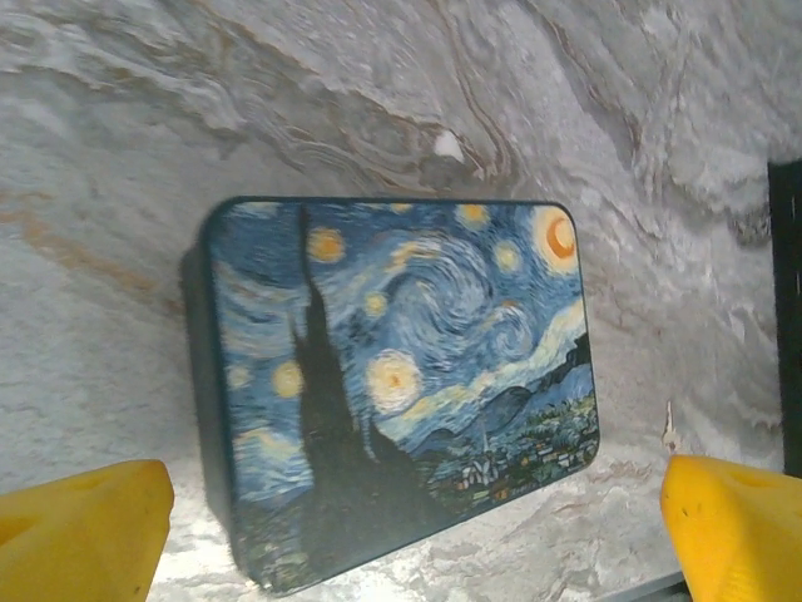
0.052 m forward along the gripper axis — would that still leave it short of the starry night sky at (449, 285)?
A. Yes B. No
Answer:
A. Yes
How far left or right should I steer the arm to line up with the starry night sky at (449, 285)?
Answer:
0.6 in to the right
